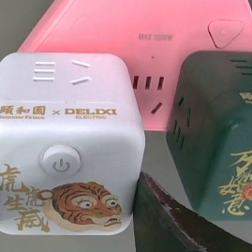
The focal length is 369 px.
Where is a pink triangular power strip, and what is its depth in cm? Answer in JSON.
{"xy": [149, 6], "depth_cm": 15.7}
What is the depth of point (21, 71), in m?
0.143
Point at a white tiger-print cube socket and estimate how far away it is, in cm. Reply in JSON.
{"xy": [60, 142], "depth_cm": 12.0}
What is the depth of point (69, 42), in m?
0.166
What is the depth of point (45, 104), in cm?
12.5
